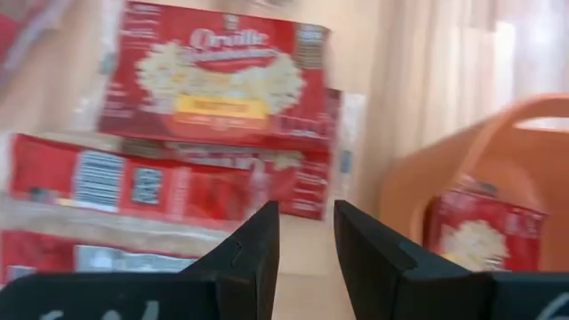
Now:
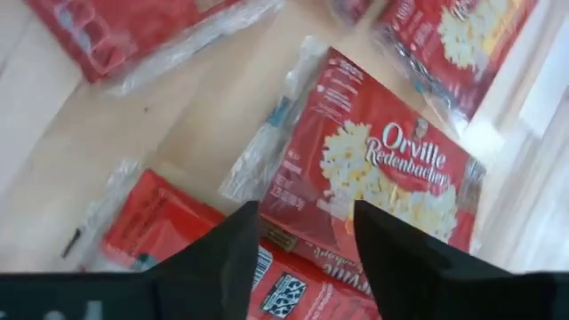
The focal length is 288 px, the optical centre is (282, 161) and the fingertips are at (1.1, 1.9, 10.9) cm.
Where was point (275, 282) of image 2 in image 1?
[133, 177]
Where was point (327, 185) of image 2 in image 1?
[149, 94]
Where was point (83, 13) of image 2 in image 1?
out of view
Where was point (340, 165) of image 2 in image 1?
[158, 77]
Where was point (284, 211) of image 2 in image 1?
[117, 123]
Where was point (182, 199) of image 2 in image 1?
[48, 144]
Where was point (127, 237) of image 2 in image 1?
[18, 180]
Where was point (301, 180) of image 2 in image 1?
[126, 98]
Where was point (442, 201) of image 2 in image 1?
[274, 69]
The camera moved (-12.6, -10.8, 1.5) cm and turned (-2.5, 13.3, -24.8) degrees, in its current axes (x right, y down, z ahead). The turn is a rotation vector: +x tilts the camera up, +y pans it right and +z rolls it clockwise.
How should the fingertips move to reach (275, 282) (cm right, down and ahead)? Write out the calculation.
In image 1: (133, 177)
Lens distortion: small
With the camera's turn undone = (133, 177) rotated by (2.5, -13.3, 24.8) degrees = (48, 75)
Shift in x = 48 − 275 = -227 px
Pixels from centre = 48 − 282 = -234 px
Depth = (focal length × move right − pixels from centre × move ahead) / shift = (288 × (-12.6) − (-234) × 1.5) / (-227) = (-3628.8 − (-351)) / (-227) = -3277.8 / (-227) = 14.4 cm
Right of the camera = (x − centre x) × depth / focal length = (275 − 282) × 14.4 / 288 = -0.3 cm
Down from the camera = (y − centre y) × depth / focal length = (282 − 161) × 14.4 / 288 = 6.1 cm
Offset = (right, down, depth) − fingertips = (-0.3, 6.1, 14.4) − (1.1, 1.9, 10.9) = (-1.4, 4.2, 3.5) cm
Between the fingers? no
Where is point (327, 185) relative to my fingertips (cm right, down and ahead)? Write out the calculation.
In image 1: (149, 94)
Lens distortion: small
With the camera's turn undone = (149, 94) rotated by (2.5, -13.3, 24.8) degrees = (108, -2)
Shift in x = 108 − 327 = -219 px
Pixels from centre = 108 − 282 = -174 px
Depth = (focal length × move right − pixels from centre × move ahead) / shift = (288 × (-12.6) − (-174) × 1.5) / (-219) = (-3628.8 − (-261)) / (-219) = -3367.8 / (-219) = 15.4 cm
Right of the camera = (x − centre x) × depth / focal length = (327 − 282) × 15.4 / 288 = 2.4 cm
Down from the camera = (y − centre y) × depth / focal length = (185 − 161) × 15.4 / 288 = 1.3 cm
Offset = (right, down, depth) − fingertips = (2.4, 1.3, 15.4) − (1.1, 1.9, 10.9) = (1.3, -0.6, 4.5) cm
Between the fingers? no
